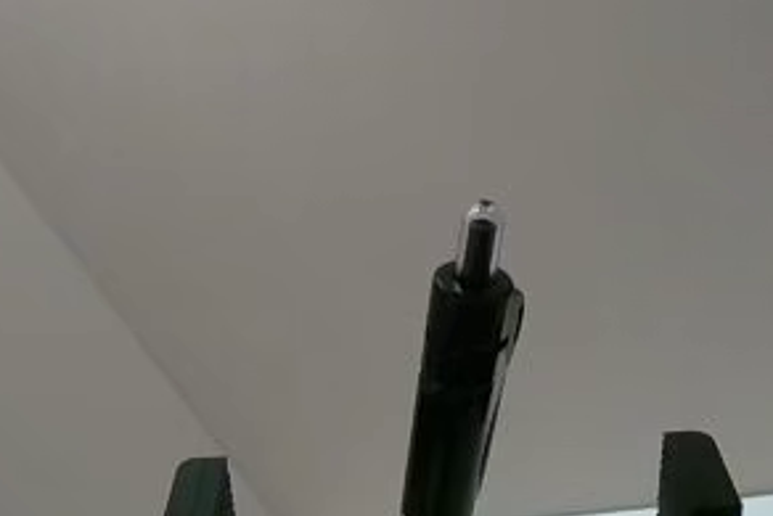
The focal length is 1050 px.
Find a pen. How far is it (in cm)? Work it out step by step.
Position in the image: (475, 308)
Opposite edges: (411, 444), (487, 455)
Size in the image = √((487 - 411)² + (455 - 444)²) = 77 px
Physical size ≈ 1.1 cm
Distance from the camera = focal length · physical size / size in the image = 1050 · 1.1 / 77 = 15.0 cm
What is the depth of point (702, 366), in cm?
54.1
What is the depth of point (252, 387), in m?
0.800
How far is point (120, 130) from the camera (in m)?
0.715
